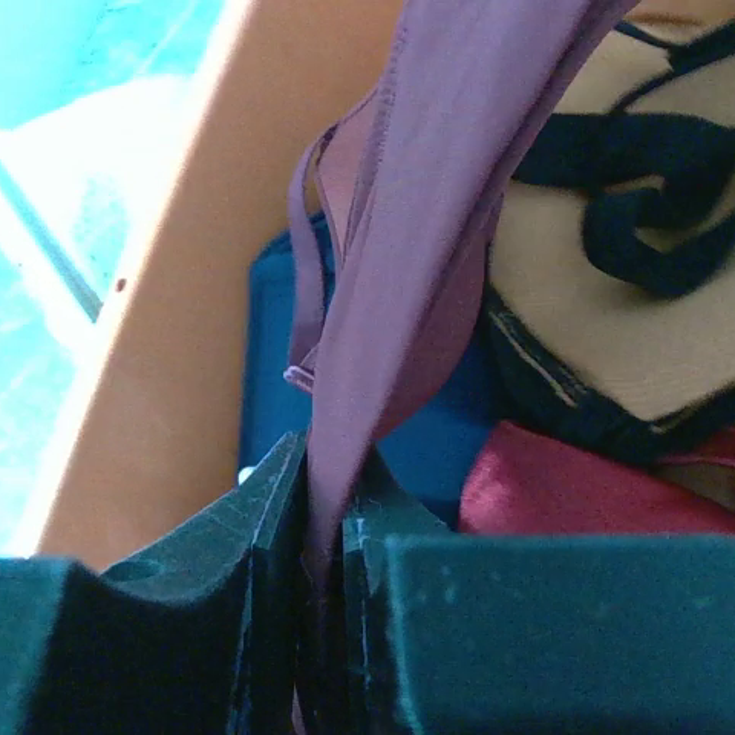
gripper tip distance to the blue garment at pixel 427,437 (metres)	0.07
